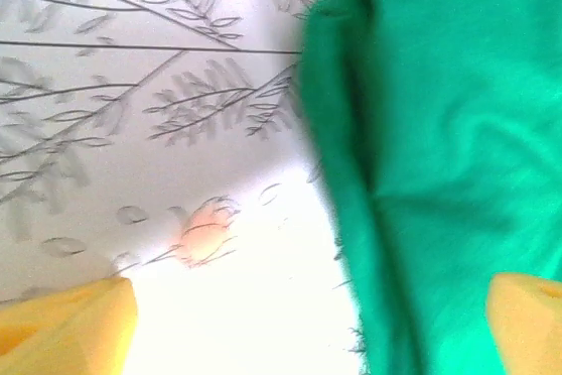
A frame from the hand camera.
Does reaching the green cloth at [461, 79] mean moving the hand left or right?
Right.

distance from camera to the green cloth at [461, 79]?
Approx. 0.122 meters.

Using the camera on my hand, how far up or down is the green cloth at [461, 79] from where I point?
0.038 meters up.

